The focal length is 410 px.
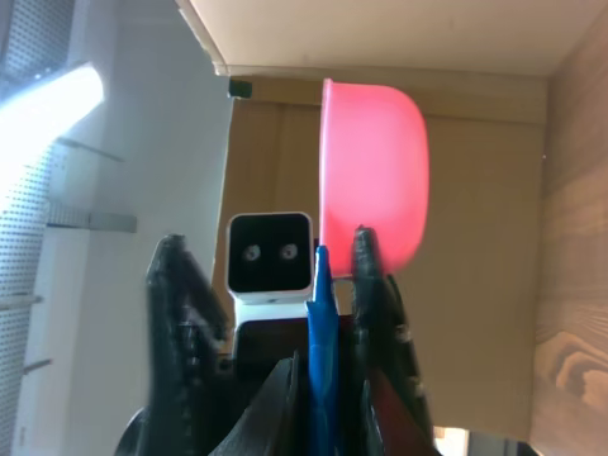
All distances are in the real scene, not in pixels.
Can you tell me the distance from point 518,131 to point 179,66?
1858 mm

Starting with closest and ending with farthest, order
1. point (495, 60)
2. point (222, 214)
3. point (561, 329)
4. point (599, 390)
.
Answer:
point (599, 390) → point (561, 329) → point (495, 60) → point (222, 214)

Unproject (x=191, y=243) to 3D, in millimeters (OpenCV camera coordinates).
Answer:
(-569, 81, 2139)

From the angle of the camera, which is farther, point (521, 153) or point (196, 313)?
point (521, 153)

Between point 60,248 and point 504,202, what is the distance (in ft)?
6.521

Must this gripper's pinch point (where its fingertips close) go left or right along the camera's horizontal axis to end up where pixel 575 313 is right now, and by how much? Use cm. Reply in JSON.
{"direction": "right", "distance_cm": 45.7}

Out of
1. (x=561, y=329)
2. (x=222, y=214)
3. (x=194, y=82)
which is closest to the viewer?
(x=561, y=329)

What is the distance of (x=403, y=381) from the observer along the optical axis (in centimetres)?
14.3

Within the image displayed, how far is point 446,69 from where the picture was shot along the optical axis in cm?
88.7

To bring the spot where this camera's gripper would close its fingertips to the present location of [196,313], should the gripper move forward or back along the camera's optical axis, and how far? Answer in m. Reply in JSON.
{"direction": "forward", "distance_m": 0.049}

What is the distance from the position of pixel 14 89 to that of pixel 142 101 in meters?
0.607

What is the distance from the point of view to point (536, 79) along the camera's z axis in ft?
2.844

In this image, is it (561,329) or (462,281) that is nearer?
(561,329)

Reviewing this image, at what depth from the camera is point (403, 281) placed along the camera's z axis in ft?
2.908

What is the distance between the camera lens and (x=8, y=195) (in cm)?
172.2

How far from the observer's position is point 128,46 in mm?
2245

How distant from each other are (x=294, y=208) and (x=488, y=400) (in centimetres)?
59.0

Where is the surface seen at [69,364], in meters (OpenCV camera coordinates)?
(-1.204, 0.700, 2.175)

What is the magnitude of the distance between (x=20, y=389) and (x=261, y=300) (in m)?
2.238

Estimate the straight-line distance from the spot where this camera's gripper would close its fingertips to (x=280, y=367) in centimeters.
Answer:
1.5

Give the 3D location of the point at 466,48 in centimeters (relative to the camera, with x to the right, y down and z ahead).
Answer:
(33.2, -36.5, 81.2)

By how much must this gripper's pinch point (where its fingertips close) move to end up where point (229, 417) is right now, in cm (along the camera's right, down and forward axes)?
(-3.5, 4.1, 7.0)

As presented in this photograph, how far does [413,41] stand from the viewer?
0.812m

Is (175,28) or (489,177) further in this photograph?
(175,28)

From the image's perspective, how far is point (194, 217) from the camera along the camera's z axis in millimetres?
2147

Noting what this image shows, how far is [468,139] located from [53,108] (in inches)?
63.84

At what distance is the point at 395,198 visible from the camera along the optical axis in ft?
0.439
